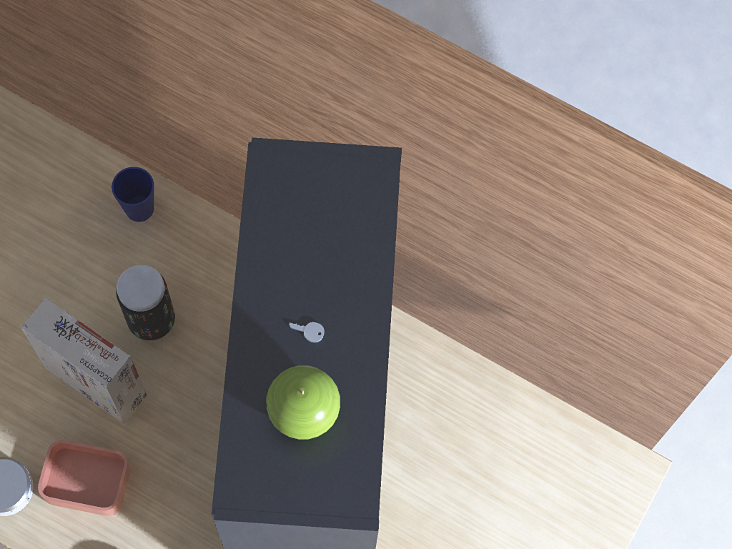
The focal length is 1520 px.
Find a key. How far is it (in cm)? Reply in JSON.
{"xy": [310, 331], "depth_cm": 174.3}
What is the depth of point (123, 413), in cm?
231.7
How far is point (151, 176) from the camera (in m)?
2.403
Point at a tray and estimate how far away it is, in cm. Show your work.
Pixel: (84, 477)
Edge pixels: (42, 469), (126, 486)
Apparent size = √((126 - 42)² + (486 - 469)²) = 86 px
True size ≈ 13.3 cm
Depth = focal length × true size / apparent size = 1520 × 13.3 / 86 = 235.1 cm
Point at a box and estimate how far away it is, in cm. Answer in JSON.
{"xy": [85, 360], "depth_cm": 217.4}
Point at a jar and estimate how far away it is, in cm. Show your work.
Pixel: (145, 302)
Edge pixels: (122, 311), (168, 293)
Apparent size = √((168 - 122)² + (311 - 293)²) = 49 px
True size ≈ 7.4 cm
Depth = focal length × true size / apparent size = 1520 × 7.4 / 49 = 229.6 cm
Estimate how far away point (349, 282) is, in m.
1.769
